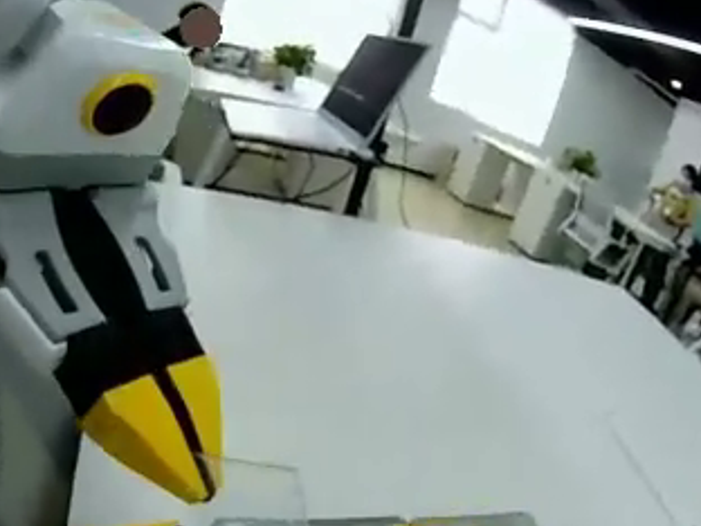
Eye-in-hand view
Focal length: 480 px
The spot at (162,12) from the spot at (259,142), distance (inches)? It's about 159.8in.
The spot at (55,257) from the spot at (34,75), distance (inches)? It's about 2.5in.
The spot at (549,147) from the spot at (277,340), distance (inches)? It's about 211.5in.
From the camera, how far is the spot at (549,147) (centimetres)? Roughly 505.4cm.
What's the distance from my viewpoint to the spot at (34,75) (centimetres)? I'd estimate 11.8cm.
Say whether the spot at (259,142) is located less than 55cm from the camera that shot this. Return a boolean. False
